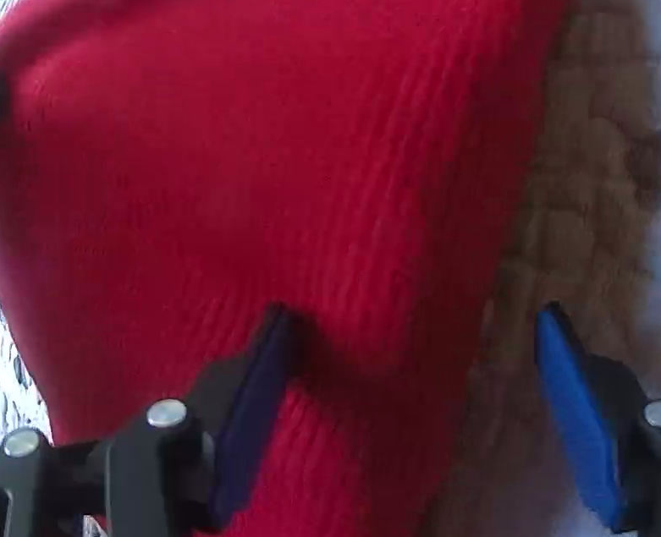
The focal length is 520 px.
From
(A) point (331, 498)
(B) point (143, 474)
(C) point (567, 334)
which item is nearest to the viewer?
(B) point (143, 474)

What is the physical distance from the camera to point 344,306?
126 mm

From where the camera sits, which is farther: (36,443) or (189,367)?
(189,367)

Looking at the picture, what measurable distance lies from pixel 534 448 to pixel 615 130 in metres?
0.099

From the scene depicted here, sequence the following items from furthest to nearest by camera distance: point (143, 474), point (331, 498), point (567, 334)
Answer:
point (331, 498), point (567, 334), point (143, 474)

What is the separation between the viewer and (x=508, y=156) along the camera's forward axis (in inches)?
4.97

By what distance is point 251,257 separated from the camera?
141 millimetres

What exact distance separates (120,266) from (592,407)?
5.61 inches

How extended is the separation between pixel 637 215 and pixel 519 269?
0.040 meters

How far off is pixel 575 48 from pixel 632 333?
0.295 feet

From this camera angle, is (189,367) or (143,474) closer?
(143,474)

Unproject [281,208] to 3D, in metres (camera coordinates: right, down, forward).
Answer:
(-0.013, -0.016, 0.137)

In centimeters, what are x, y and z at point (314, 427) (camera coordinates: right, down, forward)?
(-0.5, 4.1, 12.9)

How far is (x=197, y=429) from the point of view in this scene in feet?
0.277

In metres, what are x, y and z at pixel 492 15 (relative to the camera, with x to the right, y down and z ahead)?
(0.041, -0.065, 0.118)

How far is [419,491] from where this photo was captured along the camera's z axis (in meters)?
0.138

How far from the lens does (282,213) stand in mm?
136

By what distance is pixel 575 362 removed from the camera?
0.096 m

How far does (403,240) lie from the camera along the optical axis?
121 mm

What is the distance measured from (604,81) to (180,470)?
0.150 metres

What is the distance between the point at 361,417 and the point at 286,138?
0.075 m

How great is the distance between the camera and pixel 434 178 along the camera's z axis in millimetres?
119
